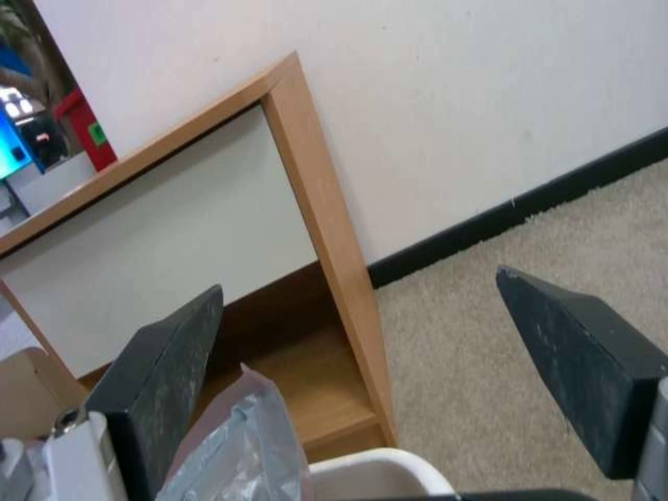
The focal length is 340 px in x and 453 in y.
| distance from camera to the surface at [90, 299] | 43.3 cm. |
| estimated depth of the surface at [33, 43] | 93.4 cm. |
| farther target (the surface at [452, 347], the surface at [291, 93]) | The surface at [452, 347]. |
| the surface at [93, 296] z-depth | 43.1 cm. |
